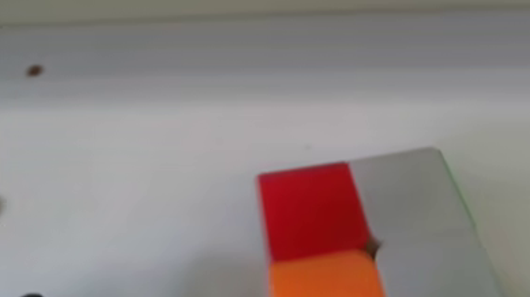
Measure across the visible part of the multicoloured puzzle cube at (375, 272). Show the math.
True span ~ 5.3 cm
Edge pixels: (272, 289), (486, 255)
Span in pixels = sqrt((486 - 272)**2 + (289 - 255)**2) = 217 px
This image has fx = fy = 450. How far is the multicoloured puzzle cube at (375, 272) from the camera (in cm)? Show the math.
Depth = focal length * true span / span in pixels = 450 * 5.3 / 217 = 11.0 cm
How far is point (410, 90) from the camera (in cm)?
21.1
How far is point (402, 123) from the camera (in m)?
0.200
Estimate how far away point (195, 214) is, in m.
0.179
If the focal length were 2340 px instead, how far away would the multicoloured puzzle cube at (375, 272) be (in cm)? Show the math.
Depth = focal length * true span / span in pixels = 2340 * 5.3 / 217 = 57.2 cm
